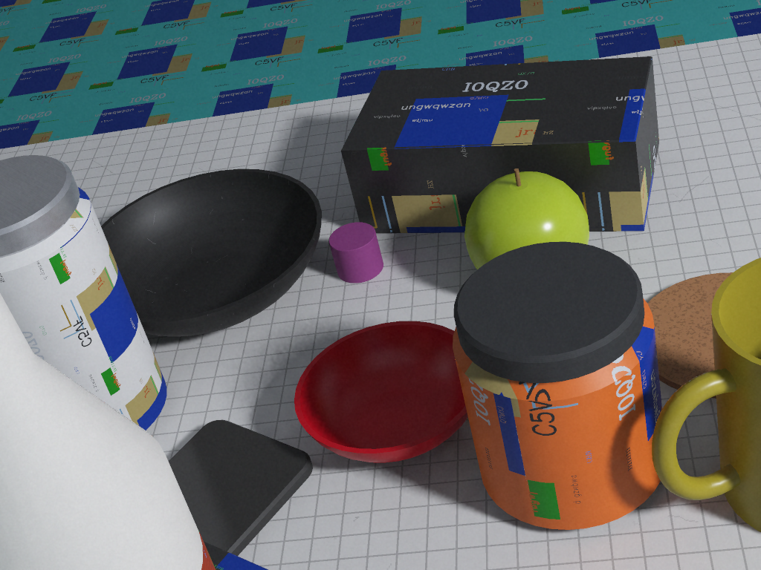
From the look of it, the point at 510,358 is 515 millimetres from the camera.
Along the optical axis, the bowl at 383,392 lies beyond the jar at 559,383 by 148 millimetres.
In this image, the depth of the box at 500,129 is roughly 735 millimetres.
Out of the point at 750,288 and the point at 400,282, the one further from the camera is the point at 400,282.
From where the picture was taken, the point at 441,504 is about 601 millimetres away.
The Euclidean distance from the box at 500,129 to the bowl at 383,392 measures 177 millimetres.
